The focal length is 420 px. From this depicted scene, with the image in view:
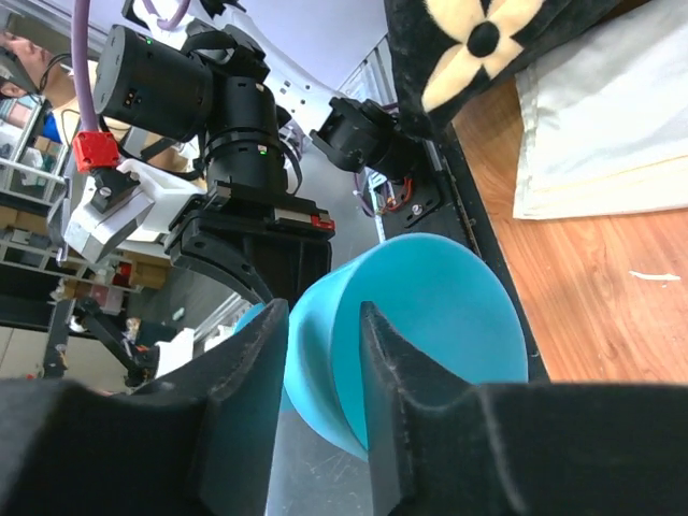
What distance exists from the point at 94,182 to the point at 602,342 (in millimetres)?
387

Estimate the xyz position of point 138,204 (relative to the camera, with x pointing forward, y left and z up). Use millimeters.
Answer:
(236, 115, 29)

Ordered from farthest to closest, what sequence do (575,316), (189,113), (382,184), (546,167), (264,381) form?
1. (382,184)
2. (546,167)
3. (575,316)
4. (189,113)
5. (264,381)

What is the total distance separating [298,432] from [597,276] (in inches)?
18.43

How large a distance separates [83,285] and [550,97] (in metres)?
5.641

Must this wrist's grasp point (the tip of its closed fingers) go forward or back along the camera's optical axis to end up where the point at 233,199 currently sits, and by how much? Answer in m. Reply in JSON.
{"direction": "forward", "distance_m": 0.101}

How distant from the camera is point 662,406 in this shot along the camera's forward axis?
3.2 cm

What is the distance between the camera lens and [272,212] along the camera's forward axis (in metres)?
0.269

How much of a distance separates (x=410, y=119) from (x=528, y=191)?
0.489 ft

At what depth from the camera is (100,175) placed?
8.66 inches

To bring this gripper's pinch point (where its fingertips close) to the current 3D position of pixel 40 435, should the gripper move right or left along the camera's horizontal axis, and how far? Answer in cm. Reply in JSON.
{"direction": "left", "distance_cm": 1.9}

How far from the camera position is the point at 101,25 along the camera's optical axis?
65.8 centimetres

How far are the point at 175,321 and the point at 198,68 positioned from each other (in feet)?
13.253

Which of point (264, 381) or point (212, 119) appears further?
point (212, 119)

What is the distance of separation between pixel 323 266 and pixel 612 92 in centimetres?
31.8

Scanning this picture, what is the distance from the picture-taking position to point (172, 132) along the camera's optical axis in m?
0.283

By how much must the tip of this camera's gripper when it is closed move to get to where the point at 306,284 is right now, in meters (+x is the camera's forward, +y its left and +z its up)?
(0.136, 0.017, 0.000)

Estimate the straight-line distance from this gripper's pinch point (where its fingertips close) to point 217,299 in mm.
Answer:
3286

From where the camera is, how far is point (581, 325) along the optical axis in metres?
0.363

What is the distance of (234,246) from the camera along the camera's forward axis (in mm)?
254

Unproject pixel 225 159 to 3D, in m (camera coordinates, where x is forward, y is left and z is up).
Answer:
(0.287, 0.079, 0.066)

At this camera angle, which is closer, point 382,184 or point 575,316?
point 575,316

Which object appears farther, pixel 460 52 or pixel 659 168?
pixel 460 52

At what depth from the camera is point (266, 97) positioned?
0.319m

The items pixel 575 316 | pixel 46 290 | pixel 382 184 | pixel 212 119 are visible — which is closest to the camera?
pixel 212 119

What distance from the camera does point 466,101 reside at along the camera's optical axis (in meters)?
0.407

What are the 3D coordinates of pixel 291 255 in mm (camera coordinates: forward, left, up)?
(283, 33, 0)
